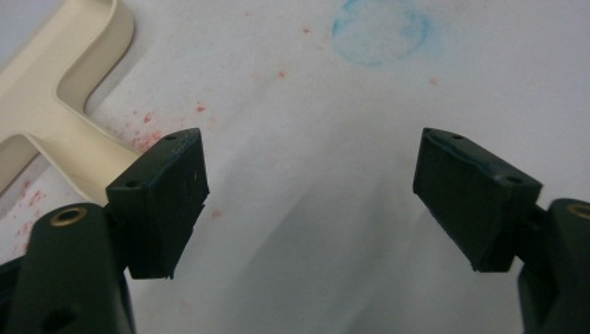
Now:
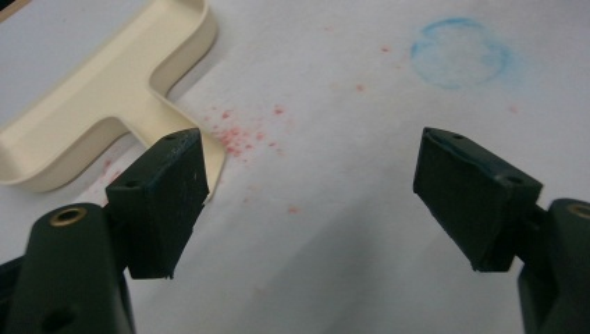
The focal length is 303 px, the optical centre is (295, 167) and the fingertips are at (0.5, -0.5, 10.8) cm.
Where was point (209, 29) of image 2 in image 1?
[125, 25]
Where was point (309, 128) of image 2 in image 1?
[232, 124]
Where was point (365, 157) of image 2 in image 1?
[288, 149]
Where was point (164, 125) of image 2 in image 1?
[76, 141]
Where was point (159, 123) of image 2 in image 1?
[70, 138]
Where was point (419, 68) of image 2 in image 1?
[341, 47]
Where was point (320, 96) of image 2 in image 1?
[242, 88]
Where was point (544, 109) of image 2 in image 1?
[464, 78]
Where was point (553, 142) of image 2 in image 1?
[473, 113]
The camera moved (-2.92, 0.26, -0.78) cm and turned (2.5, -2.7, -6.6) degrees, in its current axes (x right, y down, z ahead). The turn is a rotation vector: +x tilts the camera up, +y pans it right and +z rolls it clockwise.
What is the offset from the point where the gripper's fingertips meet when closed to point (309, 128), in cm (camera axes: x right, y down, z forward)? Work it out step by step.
In image 1: (232, 124)
Lens distortion: small
Corrected for the turn = (232, 124) rotated by (-2.5, 2.7, 6.6) degrees = (252, 132)
Shift in x = 252 - 309 = -57 px
Pixels from centre = 252 - 295 = -43 px
Depth = (focal length * move right - pixels from centre * move ahead) / shift = (303 * (-2.92) - (-43) * (-0.78)) / (-57) = (-884.76 - 33.54) / (-57) = -918.3 / (-57) = 16.1 cm
Right of the camera = (x - centre x) * depth / focal length = (309 - 295) * 16.1 / 303 = 0.7 cm
Down from the camera = (y - centre y) * depth / focal length = (128 - 167) * 16.1 / 303 = -2.1 cm
From the fingertips = (right, down, depth) - fingertips = (0.7, -2.1, 16.1) - (0.5, -0.5, 10.8) = (0.2, -1.6, 5.3) cm
Would the fingertips close on that exact spot? no
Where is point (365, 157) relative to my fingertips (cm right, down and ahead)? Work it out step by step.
In image 1: (288, 149)
Lens distortion: small
Corrected for the turn = (288, 149) rotated by (-2.5, 2.7, 6.6) degrees = (304, 162)
Shift in x = 304 - 365 = -61 px
Pixels from centre = 304 - 295 = 9 px
Depth = (focal length * move right - pixels from centre * move ahead) / shift = (303 * (-2.92) - 9 * (-0.78)) / (-61) = (-884.76 - (-7.02)) / (-61) = -877.74 / (-61) = 14.4 cm
Right of the camera = (x - centre x) * depth / focal length = (365 - 295) * 14.4 / 303 = 3.3 cm
Down from the camera = (y - centre y) * depth / focal length = (157 - 167) * 14.4 / 303 = -0.5 cm
From the fingertips = (right, down, depth) - fingertips = (3.3, -0.5, 14.4) - (0.5, -0.5, 10.8) = (2.8, 0.0, 3.6) cm
Would the fingertips close on that exact spot? no
